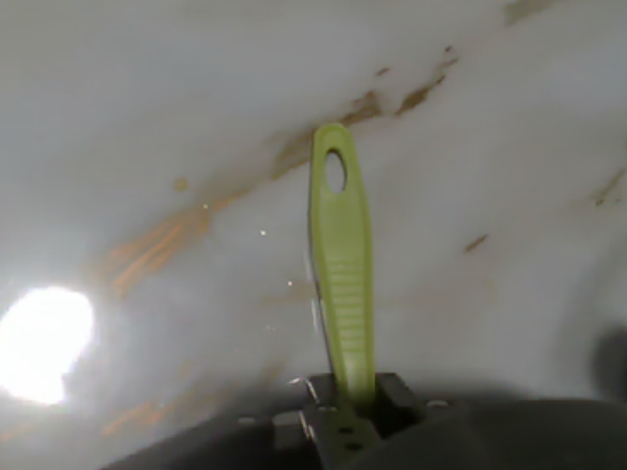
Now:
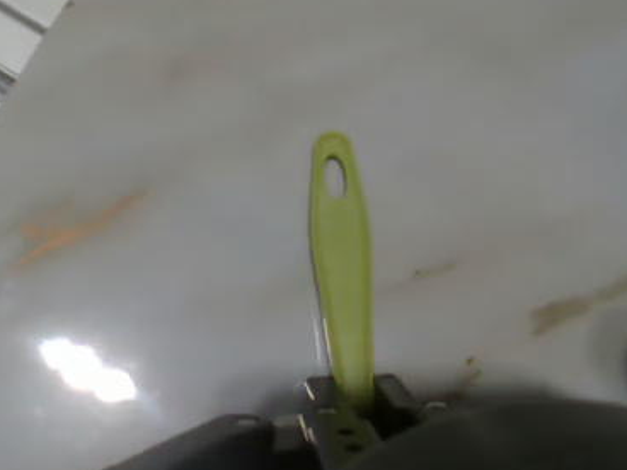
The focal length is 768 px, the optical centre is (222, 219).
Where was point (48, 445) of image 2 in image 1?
[65, 123]
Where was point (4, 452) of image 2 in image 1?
[23, 129]
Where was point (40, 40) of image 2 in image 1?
out of view
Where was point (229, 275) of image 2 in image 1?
out of view
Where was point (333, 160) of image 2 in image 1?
moved
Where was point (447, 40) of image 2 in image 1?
out of view
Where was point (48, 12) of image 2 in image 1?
out of view
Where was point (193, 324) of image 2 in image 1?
[194, 15]
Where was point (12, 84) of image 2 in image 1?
out of view
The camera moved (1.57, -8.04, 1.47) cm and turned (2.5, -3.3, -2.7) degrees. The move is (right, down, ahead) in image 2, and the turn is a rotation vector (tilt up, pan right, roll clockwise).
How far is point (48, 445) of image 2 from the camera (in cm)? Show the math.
Match in image 1: (65, 123)
Lens distortion: small
With the camera's turn undone = (65, 123) rotated by (-2.5, 3.3, 2.7) degrees = (115, 152)
Shift in y = 152 - 445 = -293 px
Pixels from centre = 152 - 219 = -67 px
Depth = (focal length × move down - pixels from centre × move ahead) / shift = (768 × (-8.04) - (-67) × 1.47) / (-293) = (-6174.72 - (-98.49)) / (-293) = -6076.23 / (-293) = 20.7 cm
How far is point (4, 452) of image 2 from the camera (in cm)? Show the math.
Match in image 1: (23, 129)
Lens distortion: small
With the camera's turn undone = (23, 129) rotated by (-2.5, 3.3, 2.7) degrees = (74, 156)
Shift in y = 156 - 452 = -296 px
Pixels from centre = 156 - 219 = -63 px
Depth = (focal length × move down - pixels from centre × move ahead) / shift = (768 × (-8.04) - (-63) × 1.47) / (-296) = (-6174.72 - (-92.61)) / (-296) = -6082.11 / (-296) = 20.5 cm
